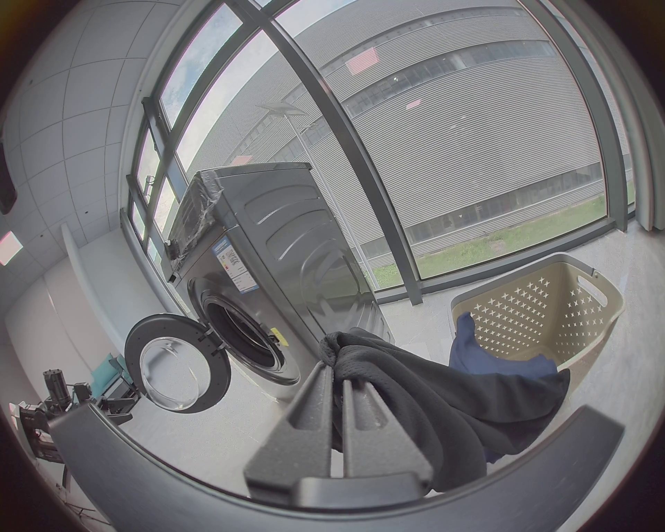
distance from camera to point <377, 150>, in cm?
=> 79 cm from the camera.
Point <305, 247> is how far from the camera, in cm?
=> 43 cm, roughly.
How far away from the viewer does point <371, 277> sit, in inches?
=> Point <371, 277> sits about 45 in away.
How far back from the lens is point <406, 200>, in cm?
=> It's about 86 cm away.
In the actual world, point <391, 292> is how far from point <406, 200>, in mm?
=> Roughly 554 mm in a straight line.
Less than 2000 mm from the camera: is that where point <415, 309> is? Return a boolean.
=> True
